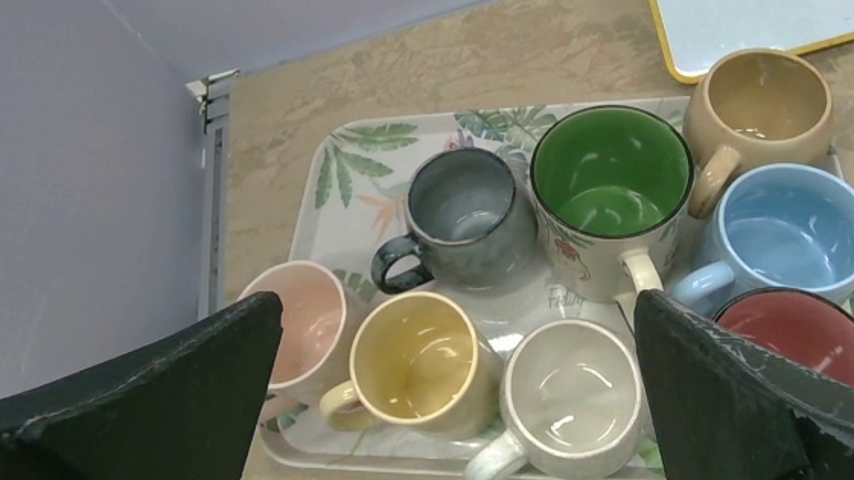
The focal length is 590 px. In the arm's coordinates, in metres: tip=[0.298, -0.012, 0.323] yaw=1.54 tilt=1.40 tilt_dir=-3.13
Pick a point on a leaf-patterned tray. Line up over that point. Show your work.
Leaf-patterned tray: pixel (364, 165)
Spot straight below the gripper: (547, 454)
Error right in the image ≈ -0.164 m
Error up in the image ≈ 0.272 m
Image right, in the arm's axes = (cos(yaw), sin(yaw)) = (cos(1.54), sin(1.54)) = (0.031, 1.000)
Image up, in the arm's axes = (-sin(yaw), cos(yaw)) = (-1.000, 0.031)
Move = error right × image right + error up × image up = -0.164 × (0.031, 1.000) + 0.272 × (-1.000, 0.031) = (-0.277, -0.156) m
Goal = tip + move = (0.298, -0.012) + (-0.277, -0.156) = (0.021, -0.168) m
Length of the move = √((-0.277)² + (-0.156)²) = 0.318 m
Lined up to begin with (within 0.02 m)? 0.318 ≥ 0.02, so no
